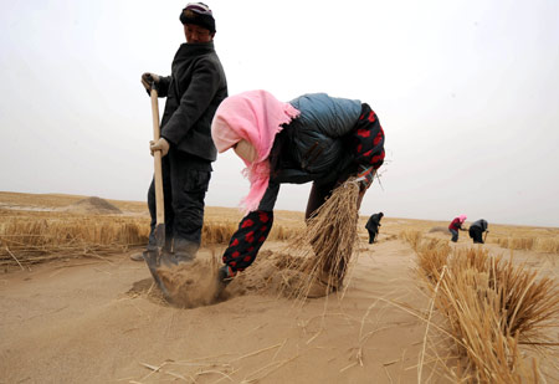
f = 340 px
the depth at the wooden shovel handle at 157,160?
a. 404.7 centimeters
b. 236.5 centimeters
b
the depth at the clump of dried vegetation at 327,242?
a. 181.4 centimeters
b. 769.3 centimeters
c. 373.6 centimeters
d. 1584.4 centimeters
a
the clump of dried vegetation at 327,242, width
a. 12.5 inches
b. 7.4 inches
a
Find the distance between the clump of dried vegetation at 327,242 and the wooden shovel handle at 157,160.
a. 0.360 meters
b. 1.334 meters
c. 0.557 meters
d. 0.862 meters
b
